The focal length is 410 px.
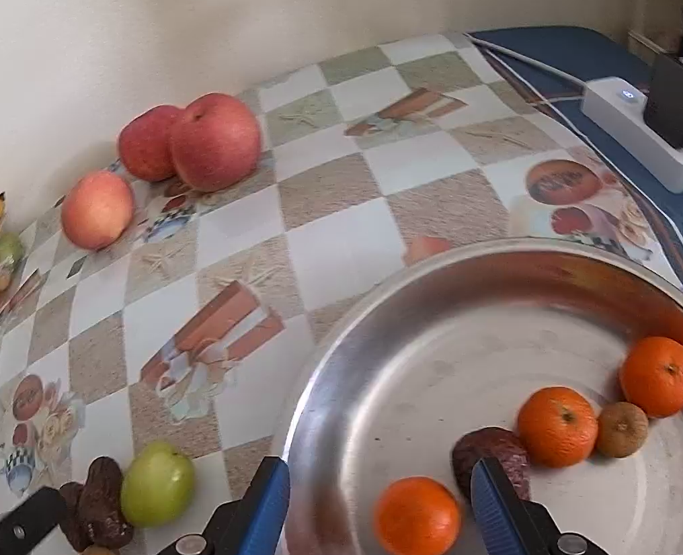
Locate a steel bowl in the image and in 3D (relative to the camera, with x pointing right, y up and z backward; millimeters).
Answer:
(353, 383), at (5, -50, -193)

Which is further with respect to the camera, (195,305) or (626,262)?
(195,305)

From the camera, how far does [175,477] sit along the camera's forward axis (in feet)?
0.578

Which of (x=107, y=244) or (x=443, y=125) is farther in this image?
(x=107, y=244)

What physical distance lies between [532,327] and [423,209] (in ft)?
0.325

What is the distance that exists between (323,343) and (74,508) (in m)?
0.182

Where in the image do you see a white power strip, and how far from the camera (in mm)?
[649, 131], 231 mm

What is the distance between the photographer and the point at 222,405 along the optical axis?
220 mm

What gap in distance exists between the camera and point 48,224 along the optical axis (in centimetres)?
42.9

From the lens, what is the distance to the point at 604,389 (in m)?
0.170

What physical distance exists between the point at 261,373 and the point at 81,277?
0.748 feet

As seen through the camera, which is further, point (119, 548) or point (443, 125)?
point (443, 125)

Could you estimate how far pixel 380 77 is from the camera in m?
0.368

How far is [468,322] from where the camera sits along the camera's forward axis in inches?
8.04

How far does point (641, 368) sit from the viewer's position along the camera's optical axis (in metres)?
0.147

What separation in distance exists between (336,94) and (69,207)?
0.263m

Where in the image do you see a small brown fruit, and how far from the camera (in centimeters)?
(622, 430), 13.7 centimeters

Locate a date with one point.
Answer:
(487, 448)

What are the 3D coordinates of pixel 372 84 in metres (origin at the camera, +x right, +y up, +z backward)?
(0.025, 0.187, -0.365)

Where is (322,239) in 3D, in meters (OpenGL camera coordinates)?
(-0.012, 0.024, -0.258)

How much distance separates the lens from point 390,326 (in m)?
0.198
